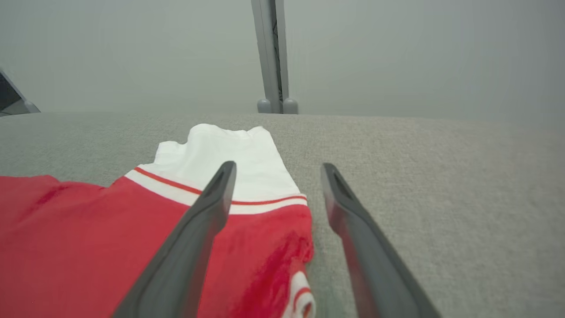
Is the distance from the camera to the surface at x=476, y=38 smaller than the distance from the camera to the surface at x=401, y=202? (Y/N)
N
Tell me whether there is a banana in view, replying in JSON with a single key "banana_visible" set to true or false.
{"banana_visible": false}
Distance of the grey post located at x=272, y=53 from the lens in centimetres?
about 51.0 cm
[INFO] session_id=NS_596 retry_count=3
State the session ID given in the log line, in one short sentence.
The session ID is NS_596.
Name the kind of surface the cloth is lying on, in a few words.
A speckled grey surface
distance from camera to the surface at x=41, y=164 in centimetres?
about 24.1 cm
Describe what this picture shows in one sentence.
A red and white cloth with striped edging lies on a speckled grey surface in front of two dark gripper fingers, with a pale wall and a metal post behind.
Camera distance of the surface at x=520, y=164 in centimetres?
about 18.6 cm
